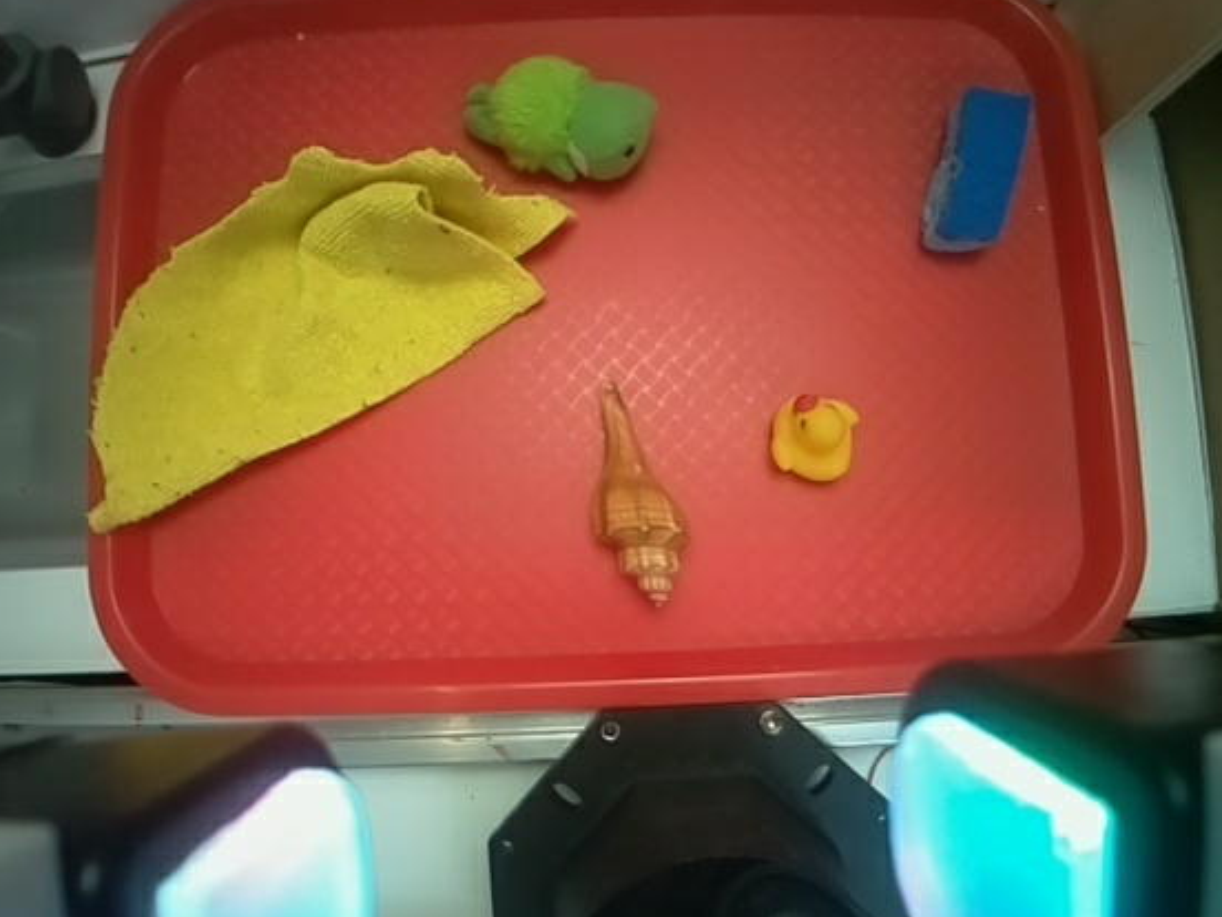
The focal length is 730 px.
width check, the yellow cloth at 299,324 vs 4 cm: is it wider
Yes

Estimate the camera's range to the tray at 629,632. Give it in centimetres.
28.2

